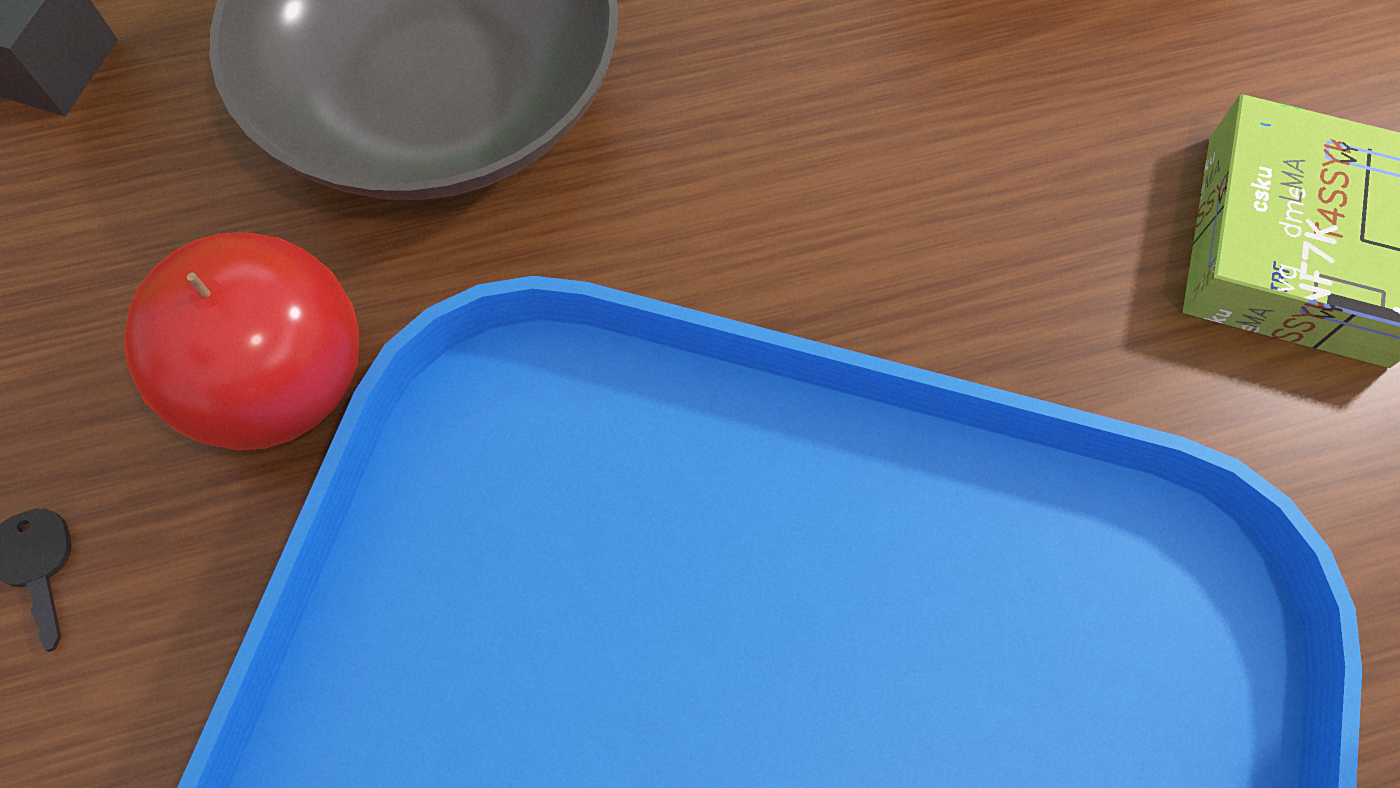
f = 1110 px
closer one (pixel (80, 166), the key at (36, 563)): key at (36, 563)
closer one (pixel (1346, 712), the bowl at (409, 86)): pixel (1346, 712)
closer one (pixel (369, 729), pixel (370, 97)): pixel (369, 729)
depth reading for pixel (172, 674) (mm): 336
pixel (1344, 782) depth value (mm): 303
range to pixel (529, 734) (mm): 328
